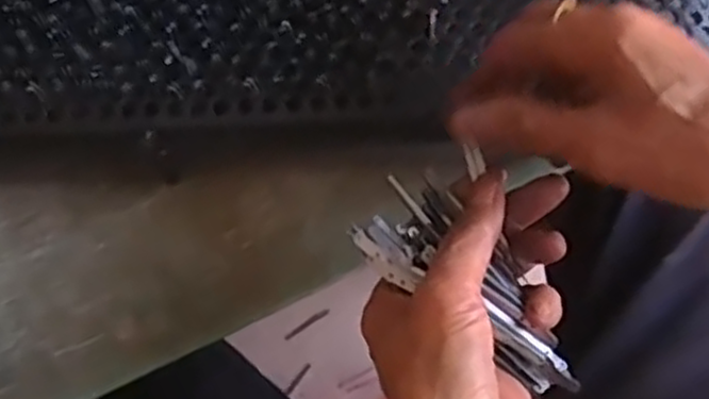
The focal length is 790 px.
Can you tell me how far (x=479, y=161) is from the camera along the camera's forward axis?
347mm

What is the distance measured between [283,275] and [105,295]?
0.331ft

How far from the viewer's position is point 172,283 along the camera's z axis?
0.436 metres

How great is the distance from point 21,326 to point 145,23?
0.184 metres

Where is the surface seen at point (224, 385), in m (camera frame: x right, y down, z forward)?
(-0.098, 0.139, 0.572)

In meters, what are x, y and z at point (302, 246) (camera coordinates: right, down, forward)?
(-0.031, 0.028, 0.452)

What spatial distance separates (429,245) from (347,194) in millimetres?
130

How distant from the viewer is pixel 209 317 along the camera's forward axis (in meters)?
0.433

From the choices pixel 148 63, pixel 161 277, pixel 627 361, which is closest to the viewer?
pixel 148 63

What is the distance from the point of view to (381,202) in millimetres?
456

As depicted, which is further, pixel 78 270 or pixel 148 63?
pixel 78 270

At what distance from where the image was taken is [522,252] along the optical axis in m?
0.349

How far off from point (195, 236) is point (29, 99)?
11.5 centimetres

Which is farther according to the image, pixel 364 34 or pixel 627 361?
pixel 627 361

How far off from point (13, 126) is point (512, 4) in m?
0.260

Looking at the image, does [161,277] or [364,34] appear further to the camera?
[161,277]

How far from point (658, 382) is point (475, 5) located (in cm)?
28.3

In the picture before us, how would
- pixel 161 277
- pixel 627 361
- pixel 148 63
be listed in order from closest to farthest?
pixel 148 63
pixel 161 277
pixel 627 361

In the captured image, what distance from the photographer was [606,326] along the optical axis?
0.531 meters

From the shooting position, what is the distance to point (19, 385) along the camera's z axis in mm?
421

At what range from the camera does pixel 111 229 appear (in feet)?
1.471

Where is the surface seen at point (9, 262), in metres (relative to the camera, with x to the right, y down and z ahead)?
(-0.200, 0.037, 0.444)

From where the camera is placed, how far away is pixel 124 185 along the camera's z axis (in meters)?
0.453
